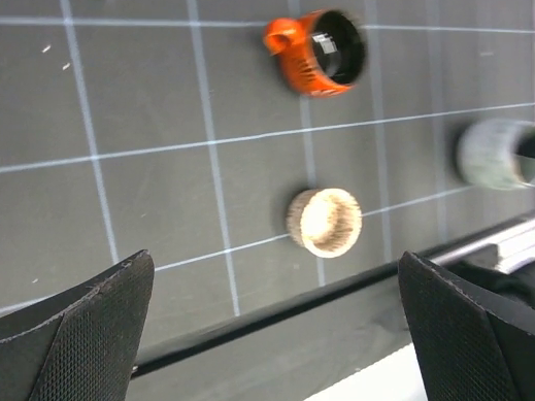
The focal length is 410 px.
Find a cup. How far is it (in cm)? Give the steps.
Position in the image: (321, 46)
Opposite edges: (281, 62), (365, 44)
Apparent span = sqrt((365 - 281)^2 + (62 - 44)^2) = 86 px
Physical span: about 8.7 cm
Depth = focal length * physical span / apparent span = 410 * 8.7 / 86 = 41.5 cm
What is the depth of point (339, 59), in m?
0.417
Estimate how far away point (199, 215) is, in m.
0.389
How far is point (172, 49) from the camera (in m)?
0.360
